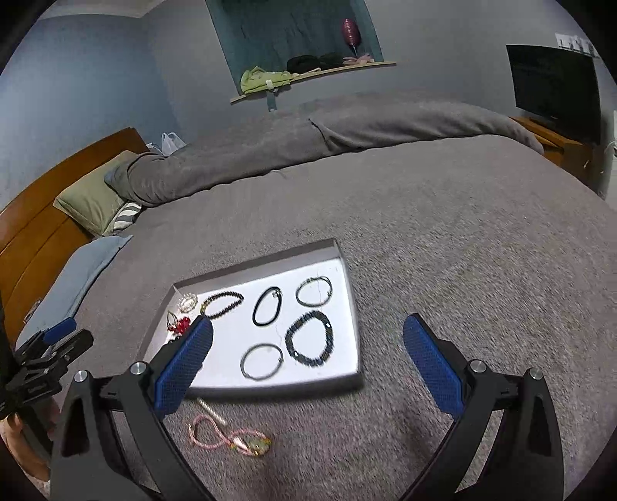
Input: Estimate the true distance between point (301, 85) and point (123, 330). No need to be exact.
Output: 226cm
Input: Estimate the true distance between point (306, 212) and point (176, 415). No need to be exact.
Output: 41cm
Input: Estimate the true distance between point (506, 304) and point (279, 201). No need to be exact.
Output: 50cm
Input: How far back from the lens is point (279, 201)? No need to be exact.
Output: 55cm
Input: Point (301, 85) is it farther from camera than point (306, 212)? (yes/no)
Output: Yes
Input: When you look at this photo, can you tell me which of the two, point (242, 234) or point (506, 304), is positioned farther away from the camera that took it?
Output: Point (242, 234)
